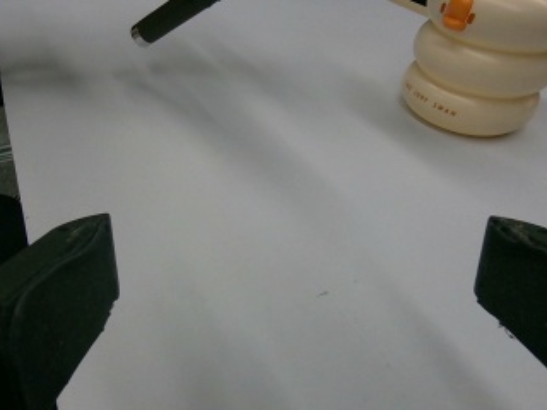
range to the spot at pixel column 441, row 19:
25 centimeters
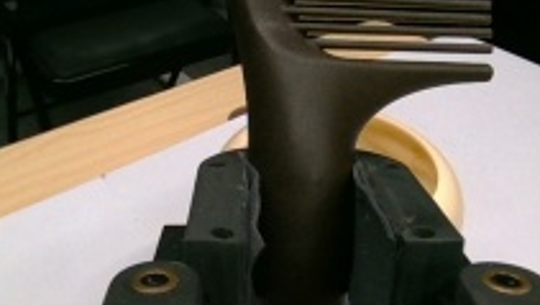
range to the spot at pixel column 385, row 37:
11 centimeters
